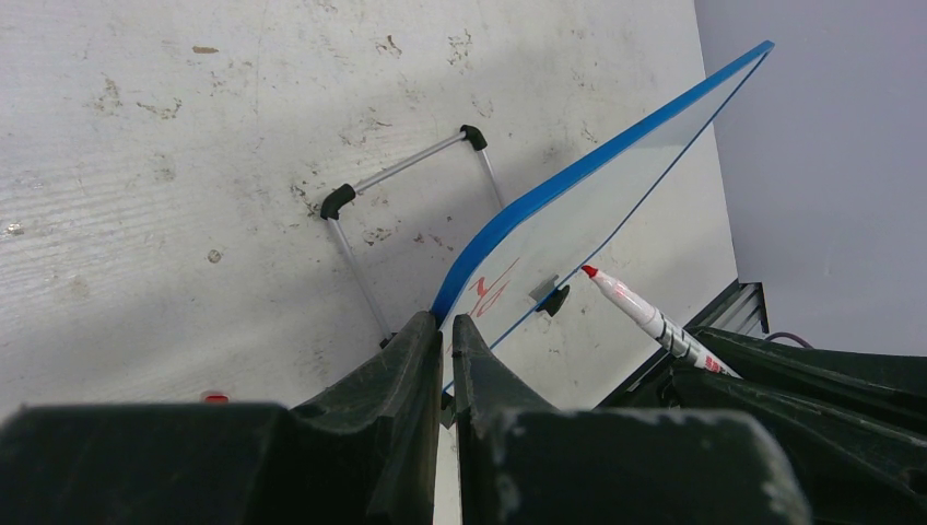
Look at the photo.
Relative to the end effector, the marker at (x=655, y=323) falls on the right.
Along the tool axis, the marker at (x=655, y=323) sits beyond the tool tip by 0.7in.
